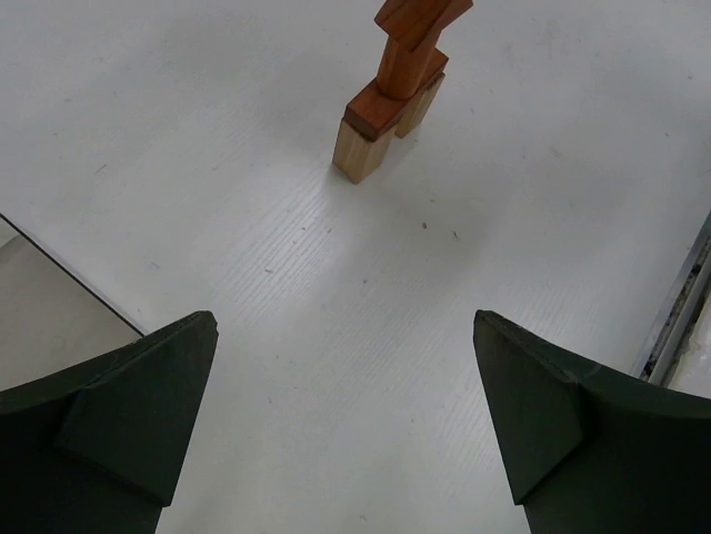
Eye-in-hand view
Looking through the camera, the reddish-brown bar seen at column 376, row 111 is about 29.3 centimetres away.
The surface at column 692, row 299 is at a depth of 38.7 centimetres.
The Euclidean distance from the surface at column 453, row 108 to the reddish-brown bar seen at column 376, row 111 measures 13.7 centimetres.
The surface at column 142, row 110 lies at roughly 34.4 centimetres from the camera.
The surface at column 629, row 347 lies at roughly 36.2 centimetres from the camera.
